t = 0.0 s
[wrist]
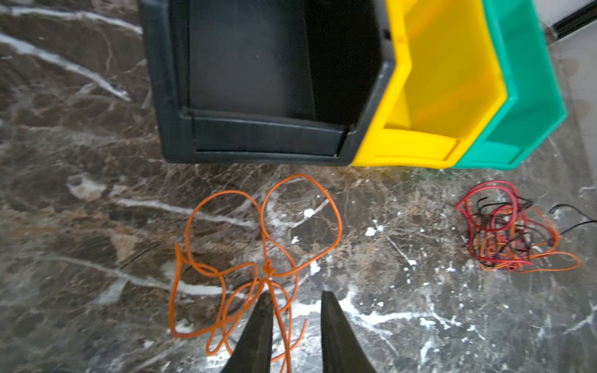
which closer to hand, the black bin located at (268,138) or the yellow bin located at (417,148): the black bin
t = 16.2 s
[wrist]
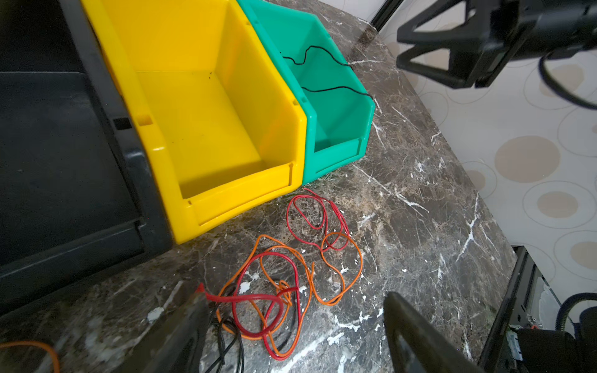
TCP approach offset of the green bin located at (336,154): 171 millimetres
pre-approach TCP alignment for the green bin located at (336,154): right 50 millimetres, up 9 millimetres
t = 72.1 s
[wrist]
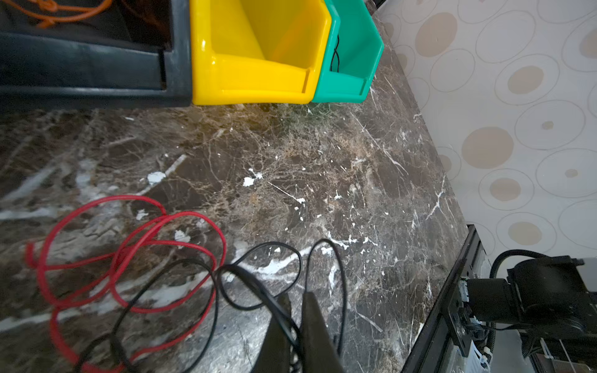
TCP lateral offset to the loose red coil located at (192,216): left 67 millimetres
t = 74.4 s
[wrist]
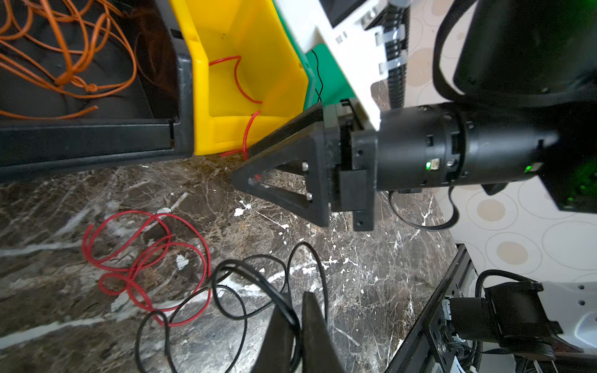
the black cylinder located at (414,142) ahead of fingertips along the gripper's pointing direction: 67 millimetres
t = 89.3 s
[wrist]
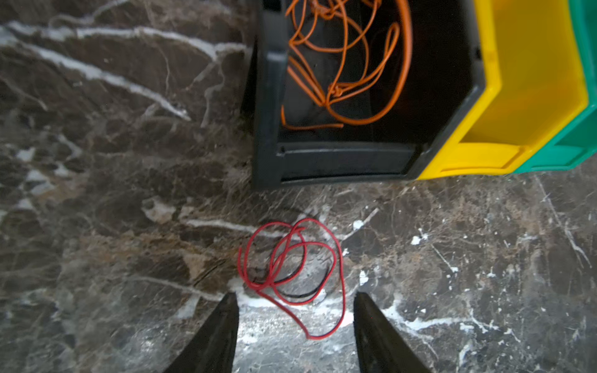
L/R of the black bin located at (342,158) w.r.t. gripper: right
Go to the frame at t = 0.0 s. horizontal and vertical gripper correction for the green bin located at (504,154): right 231 millimetres, up 14 millimetres
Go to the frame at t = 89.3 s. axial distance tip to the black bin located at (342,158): 53 millimetres
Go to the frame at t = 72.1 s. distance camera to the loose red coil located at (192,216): 138 millimetres
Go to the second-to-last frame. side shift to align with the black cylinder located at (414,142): right 76 millimetres
